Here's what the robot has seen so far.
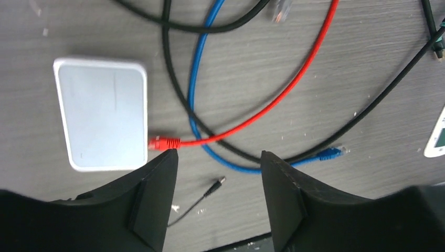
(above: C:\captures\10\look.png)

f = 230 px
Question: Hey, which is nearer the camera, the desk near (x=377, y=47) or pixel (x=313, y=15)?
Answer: I'd say pixel (x=313, y=15).

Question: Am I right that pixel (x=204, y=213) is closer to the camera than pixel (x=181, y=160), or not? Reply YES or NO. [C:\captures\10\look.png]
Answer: NO

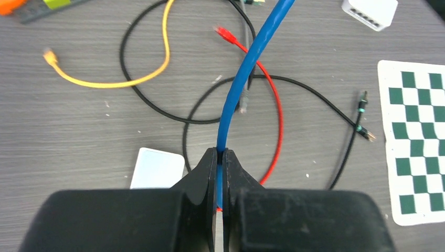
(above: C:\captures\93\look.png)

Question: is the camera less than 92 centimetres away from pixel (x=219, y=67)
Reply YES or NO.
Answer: YES

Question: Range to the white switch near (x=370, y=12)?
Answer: Somewhere near 46.3 centimetres.

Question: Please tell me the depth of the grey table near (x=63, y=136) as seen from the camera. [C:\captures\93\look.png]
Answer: Maybe 34.4 centimetres.

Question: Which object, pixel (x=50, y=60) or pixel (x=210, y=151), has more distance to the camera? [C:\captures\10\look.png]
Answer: Pixel (x=210, y=151), by depth.

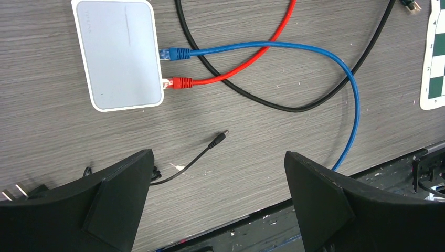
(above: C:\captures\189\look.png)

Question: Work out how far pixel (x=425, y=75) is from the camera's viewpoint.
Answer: About 39.6 centimetres from the camera.

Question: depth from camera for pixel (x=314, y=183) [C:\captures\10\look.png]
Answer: The depth is 8.8 centimetres.

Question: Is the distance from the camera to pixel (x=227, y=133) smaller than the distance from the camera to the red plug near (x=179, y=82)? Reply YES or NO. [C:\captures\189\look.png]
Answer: NO

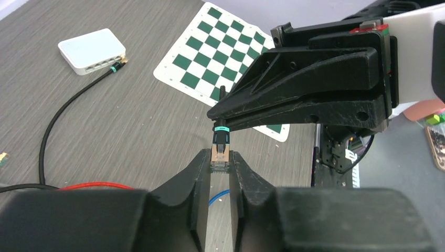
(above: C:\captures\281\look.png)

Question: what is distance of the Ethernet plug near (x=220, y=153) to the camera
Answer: Somewhere near 14.7 centimetres.

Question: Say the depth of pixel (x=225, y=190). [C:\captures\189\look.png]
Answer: Maybe 31.1 centimetres.

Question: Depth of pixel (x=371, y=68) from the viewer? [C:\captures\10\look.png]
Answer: I'd say 29.1 centimetres.

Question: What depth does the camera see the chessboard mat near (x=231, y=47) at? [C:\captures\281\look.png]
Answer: It's 61.3 centimetres away.

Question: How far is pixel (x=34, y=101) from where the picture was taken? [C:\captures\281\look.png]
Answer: 38.4 centimetres or so.

